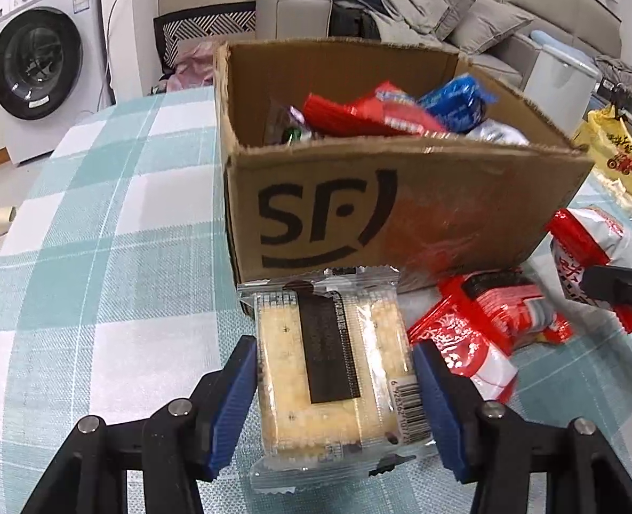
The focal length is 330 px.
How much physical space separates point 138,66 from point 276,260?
1.974 meters

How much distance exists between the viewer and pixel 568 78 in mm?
570

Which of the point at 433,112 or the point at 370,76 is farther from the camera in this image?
the point at 370,76

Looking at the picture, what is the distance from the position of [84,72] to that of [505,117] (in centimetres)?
206.0

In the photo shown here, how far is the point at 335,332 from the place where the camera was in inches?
4.77

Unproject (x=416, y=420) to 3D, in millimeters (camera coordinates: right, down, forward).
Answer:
(34, 57, 101)

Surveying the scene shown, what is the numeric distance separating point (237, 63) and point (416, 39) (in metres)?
1.678

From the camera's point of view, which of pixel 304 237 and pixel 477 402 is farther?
pixel 304 237

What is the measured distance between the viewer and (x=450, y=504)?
152mm

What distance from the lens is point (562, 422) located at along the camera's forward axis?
18.1cm

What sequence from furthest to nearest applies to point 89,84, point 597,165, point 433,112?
point 89,84 > point 597,165 > point 433,112

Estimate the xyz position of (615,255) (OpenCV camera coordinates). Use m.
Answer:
(0.206, -0.002, 0.156)

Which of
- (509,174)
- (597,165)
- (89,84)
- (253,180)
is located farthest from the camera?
(89,84)

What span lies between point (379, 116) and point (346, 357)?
135 mm

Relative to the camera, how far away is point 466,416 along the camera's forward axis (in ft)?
0.229

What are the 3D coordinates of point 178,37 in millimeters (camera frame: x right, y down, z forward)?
(-1021, -1583, 1838)

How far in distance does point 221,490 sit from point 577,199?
1.878 ft

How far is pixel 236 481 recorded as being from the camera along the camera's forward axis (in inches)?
6.27

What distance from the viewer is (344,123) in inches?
6.35

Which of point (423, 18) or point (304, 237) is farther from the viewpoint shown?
point (423, 18)

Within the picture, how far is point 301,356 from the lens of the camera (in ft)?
0.375

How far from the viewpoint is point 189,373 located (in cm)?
20.3
